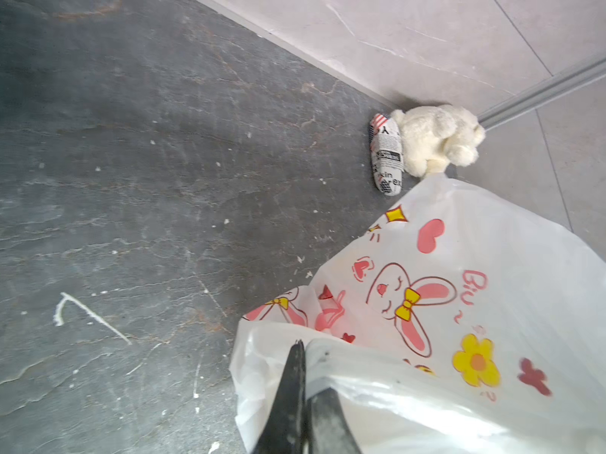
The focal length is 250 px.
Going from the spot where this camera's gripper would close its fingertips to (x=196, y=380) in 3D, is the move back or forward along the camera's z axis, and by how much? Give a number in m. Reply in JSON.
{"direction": "forward", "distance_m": 0.168}

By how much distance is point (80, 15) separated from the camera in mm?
269

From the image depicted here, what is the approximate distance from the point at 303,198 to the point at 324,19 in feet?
0.953

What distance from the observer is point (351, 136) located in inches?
18.80

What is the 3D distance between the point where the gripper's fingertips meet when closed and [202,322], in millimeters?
217

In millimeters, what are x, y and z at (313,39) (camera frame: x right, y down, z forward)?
(18, -318, 448)

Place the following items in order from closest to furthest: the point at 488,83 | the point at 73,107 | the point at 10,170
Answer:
the point at 10,170 < the point at 73,107 < the point at 488,83

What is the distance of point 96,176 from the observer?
0.824ft

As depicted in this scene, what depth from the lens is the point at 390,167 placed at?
0.466 metres

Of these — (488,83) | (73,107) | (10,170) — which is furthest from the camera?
(488,83)

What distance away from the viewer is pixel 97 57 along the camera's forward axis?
27.1 cm

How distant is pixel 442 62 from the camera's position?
509 millimetres

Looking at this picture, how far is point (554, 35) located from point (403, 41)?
29.0cm

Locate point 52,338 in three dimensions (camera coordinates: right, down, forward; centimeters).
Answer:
(-20.7, 8.6, 21.6)

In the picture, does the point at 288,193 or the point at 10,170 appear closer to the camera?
the point at 10,170

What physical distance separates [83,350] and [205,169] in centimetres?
20.0

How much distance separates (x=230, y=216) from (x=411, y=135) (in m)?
0.384

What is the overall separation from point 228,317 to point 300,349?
0.225m

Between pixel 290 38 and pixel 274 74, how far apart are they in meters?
0.093

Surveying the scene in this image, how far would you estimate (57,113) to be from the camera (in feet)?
0.799

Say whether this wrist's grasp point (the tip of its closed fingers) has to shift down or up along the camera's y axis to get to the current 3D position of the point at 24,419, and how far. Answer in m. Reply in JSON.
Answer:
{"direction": "down", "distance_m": 0.089}

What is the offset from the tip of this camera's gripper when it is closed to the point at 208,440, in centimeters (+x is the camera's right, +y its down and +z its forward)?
(-9.5, 15.1, 16.4)

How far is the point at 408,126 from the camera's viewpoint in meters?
0.493

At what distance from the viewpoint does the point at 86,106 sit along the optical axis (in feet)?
0.844

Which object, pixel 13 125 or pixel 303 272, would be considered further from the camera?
pixel 303 272

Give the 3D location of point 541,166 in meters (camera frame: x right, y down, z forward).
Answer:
(0.558, -0.133, 0.582)
